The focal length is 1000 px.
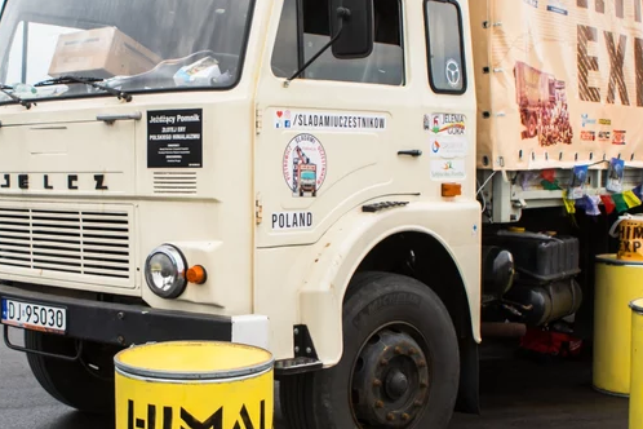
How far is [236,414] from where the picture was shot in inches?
139

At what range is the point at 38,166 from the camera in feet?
16.9

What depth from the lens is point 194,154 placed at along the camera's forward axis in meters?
4.48

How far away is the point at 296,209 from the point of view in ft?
15.5

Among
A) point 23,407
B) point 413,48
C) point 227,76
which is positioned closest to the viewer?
point 227,76

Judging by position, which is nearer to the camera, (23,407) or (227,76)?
(227,76)

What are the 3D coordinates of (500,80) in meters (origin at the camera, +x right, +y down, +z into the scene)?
(1.09, -0.82, 6.17)

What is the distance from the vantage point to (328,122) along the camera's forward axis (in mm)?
4921

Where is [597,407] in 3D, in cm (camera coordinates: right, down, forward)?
(192, 135, 706)

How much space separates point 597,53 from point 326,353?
370 centimetres

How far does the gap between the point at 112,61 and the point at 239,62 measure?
31.5 inches

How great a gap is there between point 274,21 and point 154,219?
1092 millimetres

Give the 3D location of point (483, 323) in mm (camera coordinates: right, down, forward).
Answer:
(1105, 745, 6885)

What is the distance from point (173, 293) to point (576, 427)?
10.7ft

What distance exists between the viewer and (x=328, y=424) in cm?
485

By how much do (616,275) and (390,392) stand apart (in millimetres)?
2938

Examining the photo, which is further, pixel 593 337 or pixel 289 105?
pixel 593 337

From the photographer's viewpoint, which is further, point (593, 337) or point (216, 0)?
point (593, 337)

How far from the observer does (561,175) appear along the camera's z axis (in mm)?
6857

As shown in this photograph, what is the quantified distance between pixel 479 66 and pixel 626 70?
1.91 m

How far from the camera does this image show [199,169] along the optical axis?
4.47 meters

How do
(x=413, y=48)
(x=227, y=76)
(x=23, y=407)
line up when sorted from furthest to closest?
(x=23, y=407), (x=413, y=48), (x=227, y=76)

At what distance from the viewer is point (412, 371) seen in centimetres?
531
